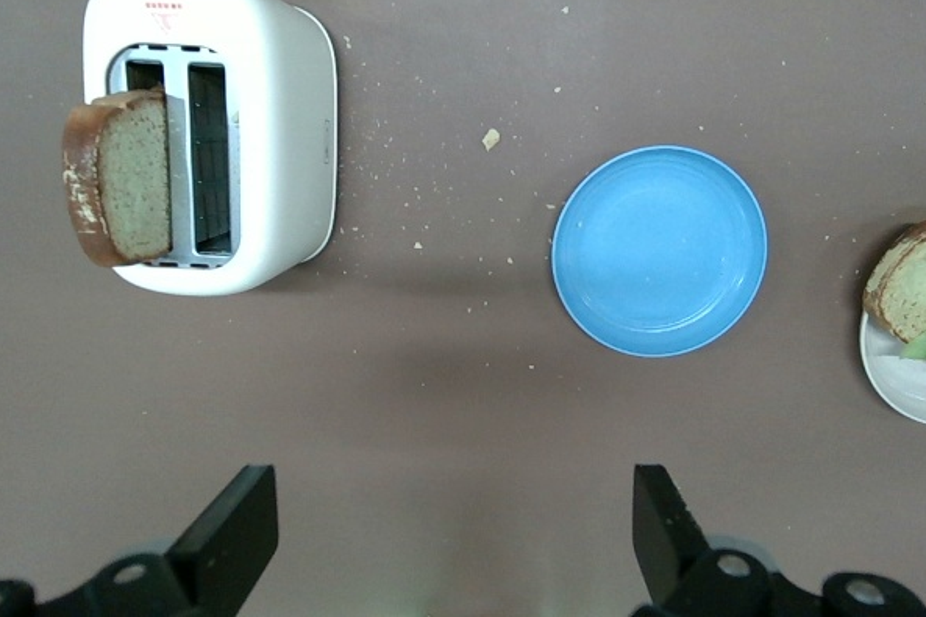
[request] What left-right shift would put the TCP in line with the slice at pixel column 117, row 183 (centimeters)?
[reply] 21.3 centimeters left
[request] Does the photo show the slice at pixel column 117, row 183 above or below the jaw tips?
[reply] above
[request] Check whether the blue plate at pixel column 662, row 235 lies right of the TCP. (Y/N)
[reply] Y
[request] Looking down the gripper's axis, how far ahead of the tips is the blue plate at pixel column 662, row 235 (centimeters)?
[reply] 41.1 centimeters
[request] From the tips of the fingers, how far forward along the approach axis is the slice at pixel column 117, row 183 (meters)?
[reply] 0.198 meters
